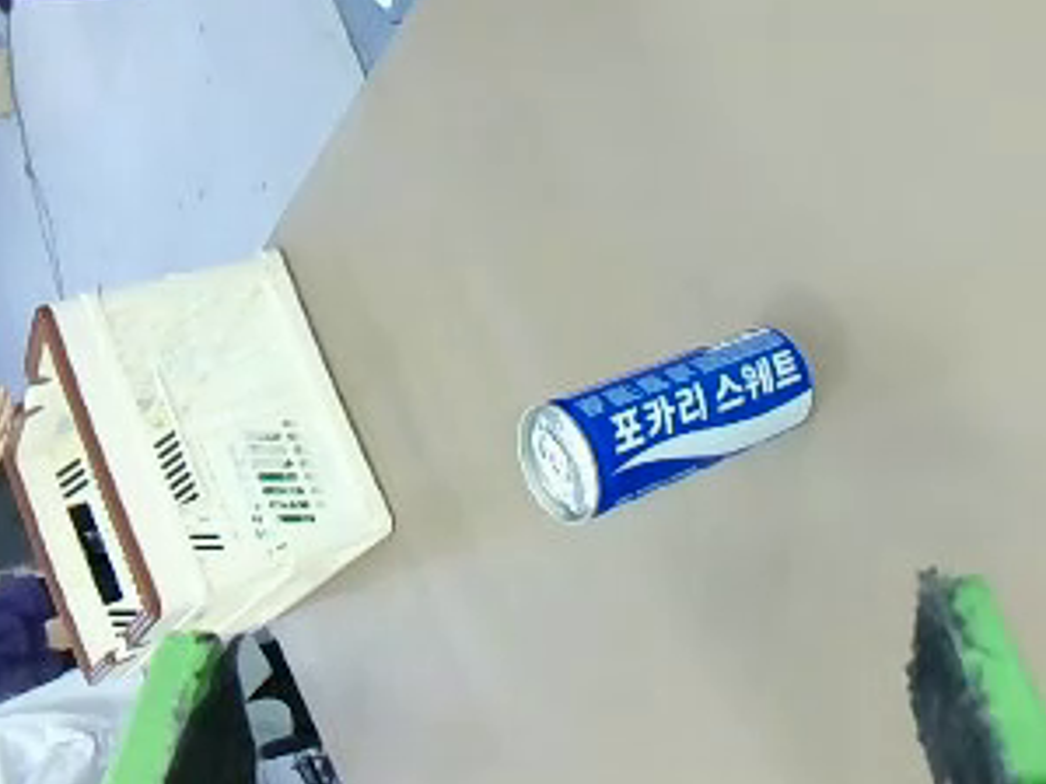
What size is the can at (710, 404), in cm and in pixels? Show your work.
True size ≈ 14.0 cm
Edges: (527, 478), (810, 364)
Size in pixels = √((810 - 527)² + (478 - 364)²) = 305 px
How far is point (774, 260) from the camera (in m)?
0.583
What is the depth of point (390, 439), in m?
0.932
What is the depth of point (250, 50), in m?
2.865
